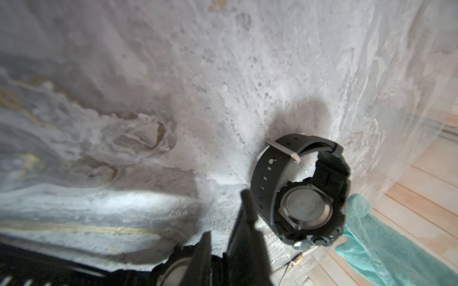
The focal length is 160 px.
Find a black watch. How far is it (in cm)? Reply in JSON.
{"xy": [299, 207], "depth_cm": 12.6}
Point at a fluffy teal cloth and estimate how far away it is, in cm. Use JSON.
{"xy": [371, 258], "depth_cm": 22.4}
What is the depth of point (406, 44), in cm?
13.3
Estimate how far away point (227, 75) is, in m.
0.073
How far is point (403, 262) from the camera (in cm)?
21.5
